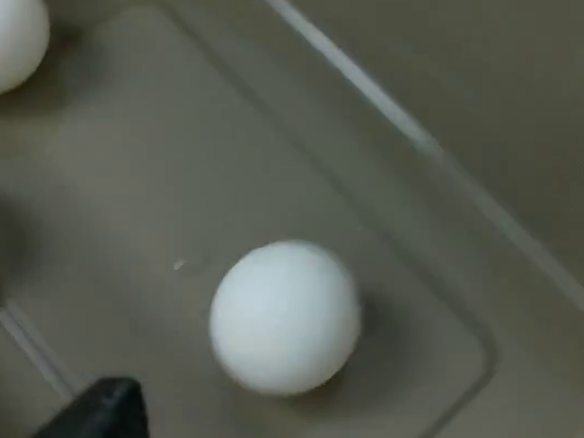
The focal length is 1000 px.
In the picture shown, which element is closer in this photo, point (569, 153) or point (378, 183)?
point (569, 153)

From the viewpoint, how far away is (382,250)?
0.31m

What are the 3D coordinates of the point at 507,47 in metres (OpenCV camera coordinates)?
(0.063, -0.050, 0.286)

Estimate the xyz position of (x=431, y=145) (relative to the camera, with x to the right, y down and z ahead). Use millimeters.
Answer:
(47, -25, 331)

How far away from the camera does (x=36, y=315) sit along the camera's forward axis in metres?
0.30

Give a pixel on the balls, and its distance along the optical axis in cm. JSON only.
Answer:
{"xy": [284, 317], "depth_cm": 26.6}

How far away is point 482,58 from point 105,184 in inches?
4.85

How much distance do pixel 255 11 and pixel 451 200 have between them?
3.87 inches

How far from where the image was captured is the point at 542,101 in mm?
286

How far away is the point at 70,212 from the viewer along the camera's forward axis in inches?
12.32

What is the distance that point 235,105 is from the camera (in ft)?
1.10

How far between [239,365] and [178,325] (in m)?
0.03

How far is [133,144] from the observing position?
1.068ft

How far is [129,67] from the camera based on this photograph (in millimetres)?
339

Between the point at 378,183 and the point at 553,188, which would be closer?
the point at 553,188

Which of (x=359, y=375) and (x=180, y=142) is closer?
(x=359, y=375)

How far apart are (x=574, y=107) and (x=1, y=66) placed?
169 millimetres

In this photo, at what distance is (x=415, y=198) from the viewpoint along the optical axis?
32.2 centimetres
